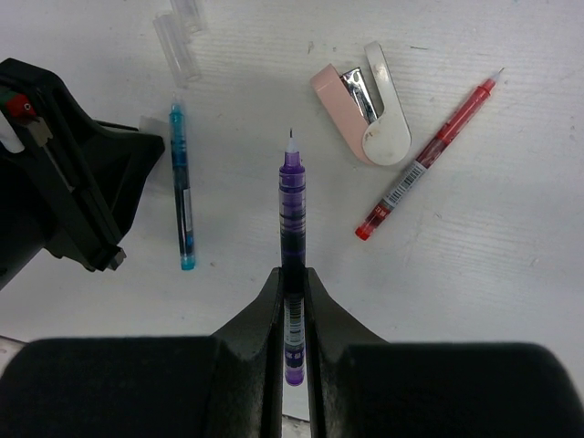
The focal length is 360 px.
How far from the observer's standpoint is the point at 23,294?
1.014 ft

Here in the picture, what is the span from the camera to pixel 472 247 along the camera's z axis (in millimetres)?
224

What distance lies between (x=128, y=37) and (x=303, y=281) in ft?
0.695

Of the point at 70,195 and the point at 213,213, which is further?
the point at 213,213

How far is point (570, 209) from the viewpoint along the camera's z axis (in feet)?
0.680

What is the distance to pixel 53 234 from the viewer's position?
158 mm

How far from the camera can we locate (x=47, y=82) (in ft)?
0.430

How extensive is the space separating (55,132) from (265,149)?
4.82 inches

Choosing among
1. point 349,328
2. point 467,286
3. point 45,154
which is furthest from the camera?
point 467,286

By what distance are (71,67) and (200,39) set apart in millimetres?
100

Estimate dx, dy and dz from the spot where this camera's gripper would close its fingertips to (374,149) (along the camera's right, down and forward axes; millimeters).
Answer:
(43, -59, 47)

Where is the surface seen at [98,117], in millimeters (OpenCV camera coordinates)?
(-144, -77, 254)

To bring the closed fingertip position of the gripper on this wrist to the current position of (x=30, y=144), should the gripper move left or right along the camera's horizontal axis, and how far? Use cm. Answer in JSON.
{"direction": "left", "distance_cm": 9.3}

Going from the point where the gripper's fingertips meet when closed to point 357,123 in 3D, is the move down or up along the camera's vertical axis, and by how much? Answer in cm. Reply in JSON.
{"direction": "up", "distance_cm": 7.3}

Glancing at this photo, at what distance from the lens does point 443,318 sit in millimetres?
238

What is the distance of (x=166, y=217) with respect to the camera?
10.33 inches

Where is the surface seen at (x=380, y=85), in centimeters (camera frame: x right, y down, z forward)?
(4.3, -7.3, 18.8)

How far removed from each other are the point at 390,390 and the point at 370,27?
220 millimetres

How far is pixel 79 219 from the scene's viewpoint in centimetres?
15.7

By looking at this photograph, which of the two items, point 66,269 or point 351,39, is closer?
point 351,39

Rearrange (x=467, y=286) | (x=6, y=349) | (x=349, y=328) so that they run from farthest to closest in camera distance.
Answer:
(x=6, y=349) → (x=467, y=286) → (x=349, y=328)

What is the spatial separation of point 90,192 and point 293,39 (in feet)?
0.472

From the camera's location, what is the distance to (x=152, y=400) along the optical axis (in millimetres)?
30

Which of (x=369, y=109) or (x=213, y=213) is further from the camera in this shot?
(x=213, y=213)

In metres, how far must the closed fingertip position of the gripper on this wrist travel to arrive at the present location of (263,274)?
0.112

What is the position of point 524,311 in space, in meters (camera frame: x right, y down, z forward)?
(0.144, 0.056, 0.227)

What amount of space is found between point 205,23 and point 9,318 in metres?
0.308
